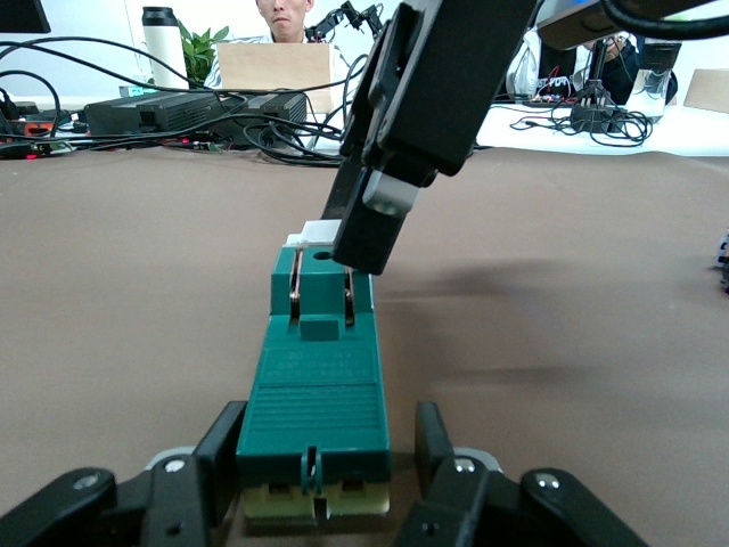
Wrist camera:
lens-to-point at (596, 513) distance ... 95 millimetres
nearer to lens (the point at (277, 148) / the point at (608, 423)) ... The point at (608, 423)
the point at (661, 266) vs the point at (139, 415) farther ... The point at (661, 266)
the point at (673, 496) z distance from camera ... 143 millimetres
camera-to-point at (42, 221) distance ... 366 millimetres
